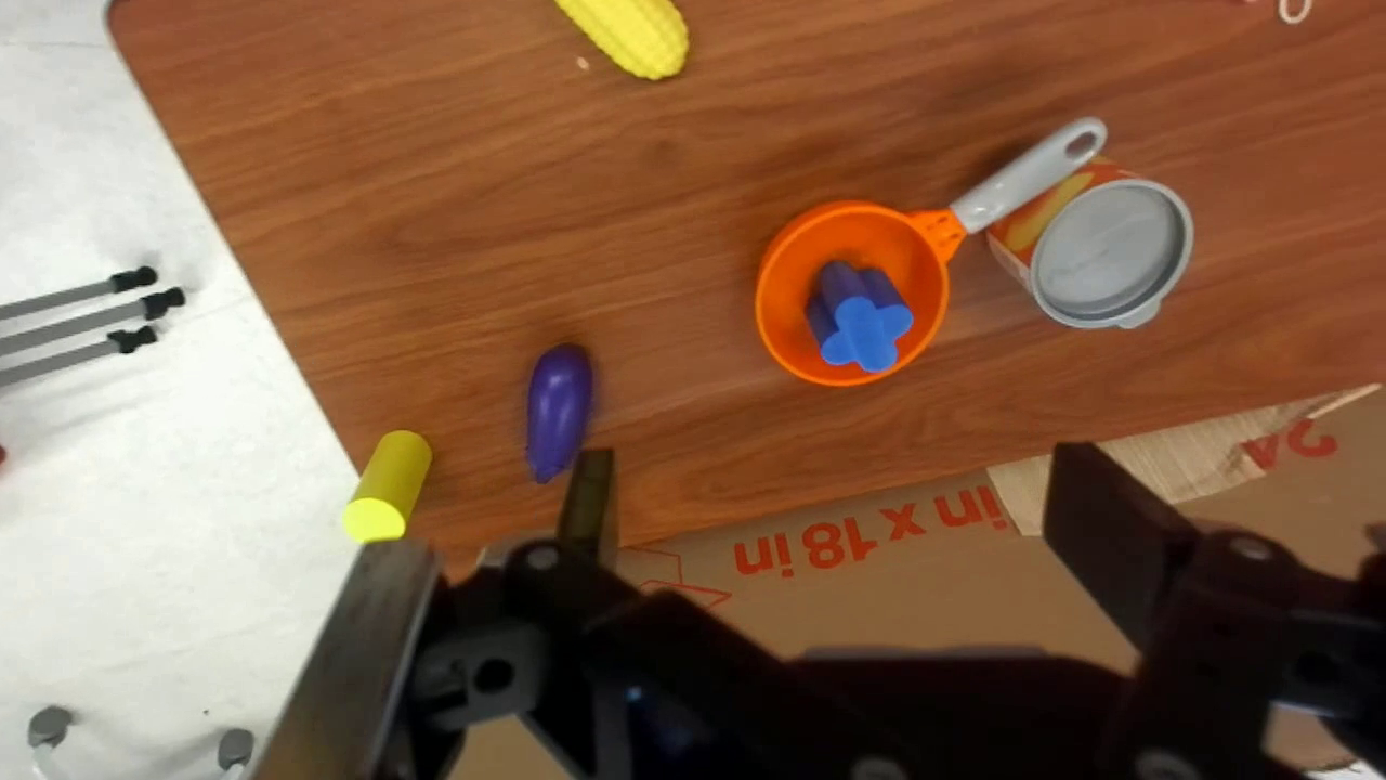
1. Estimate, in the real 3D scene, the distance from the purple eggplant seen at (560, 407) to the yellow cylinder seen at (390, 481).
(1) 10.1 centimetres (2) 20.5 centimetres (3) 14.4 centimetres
(1)
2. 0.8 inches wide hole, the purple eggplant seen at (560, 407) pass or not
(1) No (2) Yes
(1)
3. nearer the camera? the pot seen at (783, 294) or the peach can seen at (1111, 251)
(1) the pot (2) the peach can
(2)
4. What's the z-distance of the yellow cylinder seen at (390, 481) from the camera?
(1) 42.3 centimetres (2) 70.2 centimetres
(1)
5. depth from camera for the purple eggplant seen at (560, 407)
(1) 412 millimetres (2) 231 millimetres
(1)
